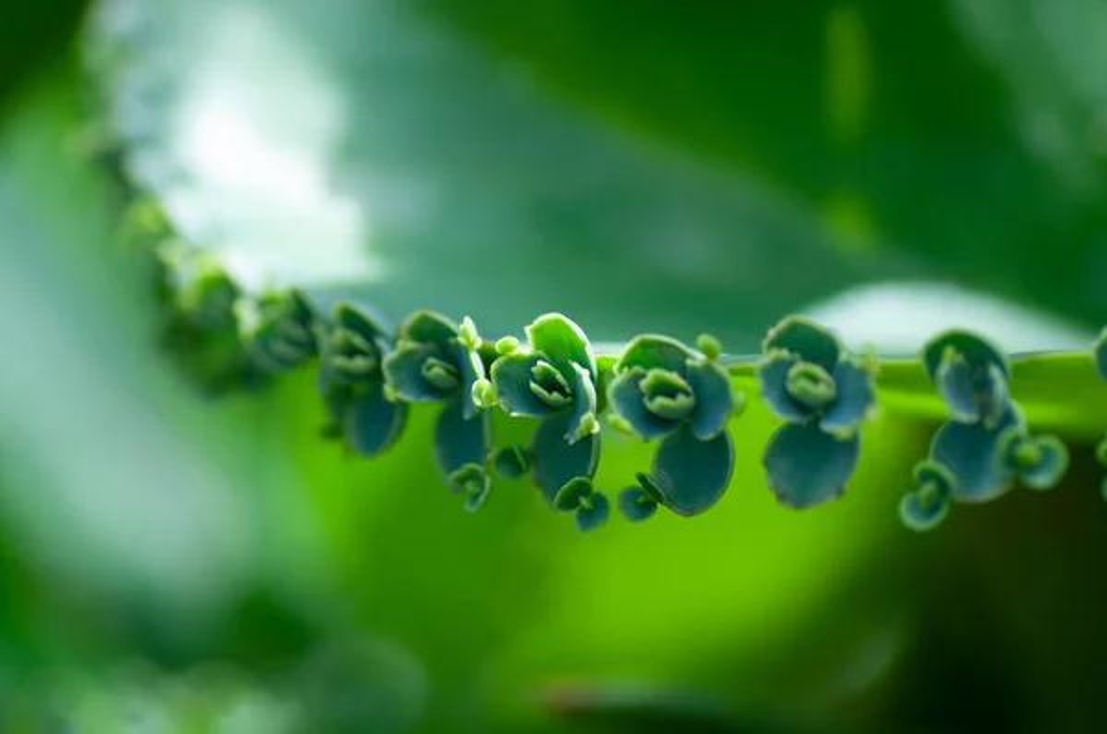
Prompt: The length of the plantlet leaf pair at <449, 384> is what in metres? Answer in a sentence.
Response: It comes to about 0.011 m.

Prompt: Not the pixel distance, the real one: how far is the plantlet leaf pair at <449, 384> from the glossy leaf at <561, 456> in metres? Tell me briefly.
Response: Looks like 0.008 m.

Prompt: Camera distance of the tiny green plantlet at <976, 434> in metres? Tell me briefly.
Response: About 0.124 m.

